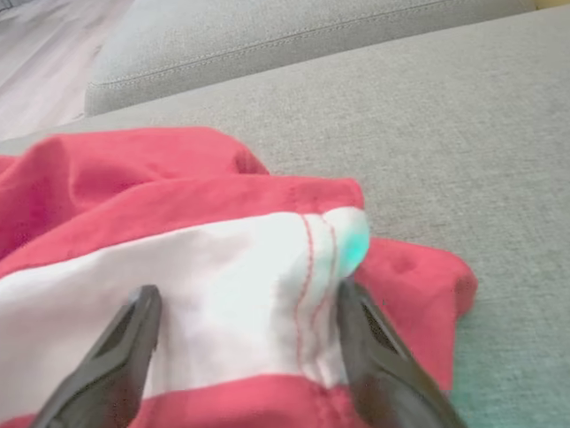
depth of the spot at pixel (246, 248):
10.3 centimetres
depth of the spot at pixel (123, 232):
10.6 centimetres
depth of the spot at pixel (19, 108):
154.9 centimetres
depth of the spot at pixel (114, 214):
10.8 centimetres
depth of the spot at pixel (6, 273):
10.3 centimetres
